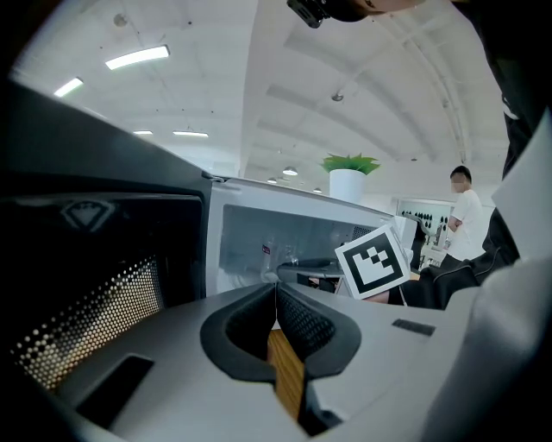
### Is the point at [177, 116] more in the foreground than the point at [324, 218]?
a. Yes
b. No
b

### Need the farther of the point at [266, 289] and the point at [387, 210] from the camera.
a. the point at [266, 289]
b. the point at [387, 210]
b

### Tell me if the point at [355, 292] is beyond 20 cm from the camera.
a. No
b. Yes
a

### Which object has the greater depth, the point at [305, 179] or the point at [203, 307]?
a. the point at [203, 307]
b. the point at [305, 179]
b

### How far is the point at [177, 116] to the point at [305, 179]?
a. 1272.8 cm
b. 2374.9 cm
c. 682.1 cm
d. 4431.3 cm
c

